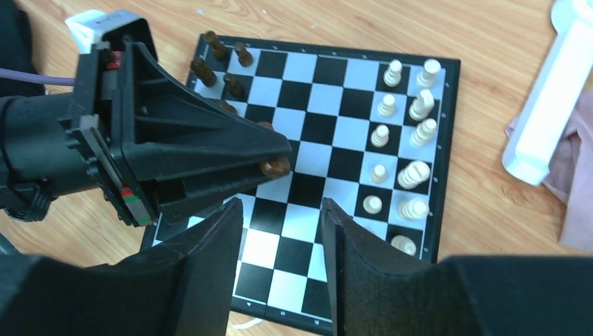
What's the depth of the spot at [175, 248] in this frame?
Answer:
The depth of the spot at [175, 248] is 84mm.
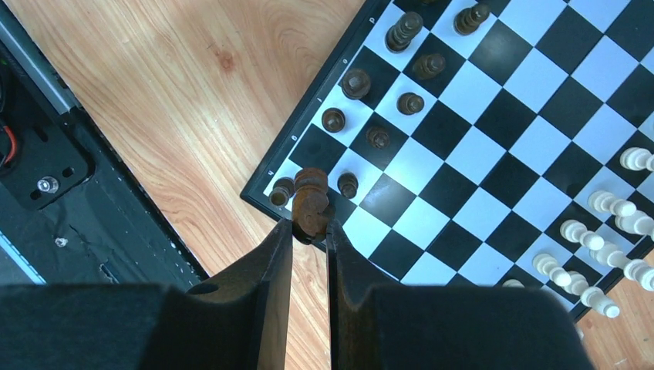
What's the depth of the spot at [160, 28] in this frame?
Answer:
The depth of the spot at [160, 28] is 240mm.
